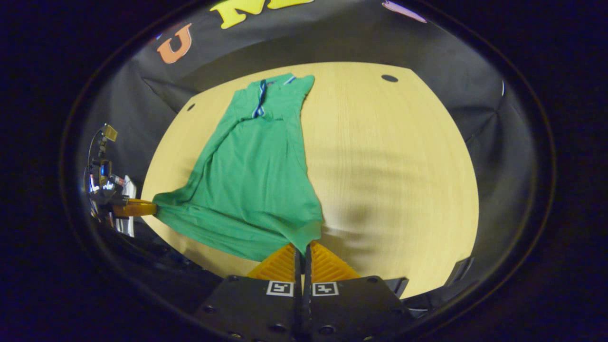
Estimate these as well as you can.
Depth comparison of the surface at 290,232 and the surface at 343,95: the farther is the surface at 343,95.
The distance from the camera to the surface at 366,256 comes out to 0.17 metres.
The segment joining the surface at 275,74 and the surface at 290,232 has a length of 0.58 metres.
Along the optical axis, the surface at 275,74 is offset behind the surface at 205,249 by 0.23 metres.
Relative to the camera, the surface at 339,84 sits at a depth of 0.34 metres.
The estimated distance from the surface at 205,249 to the surface at 175,179 is 0.25 metres.
The distance between the lens and the surface at 175,179 is 0.32 metres.
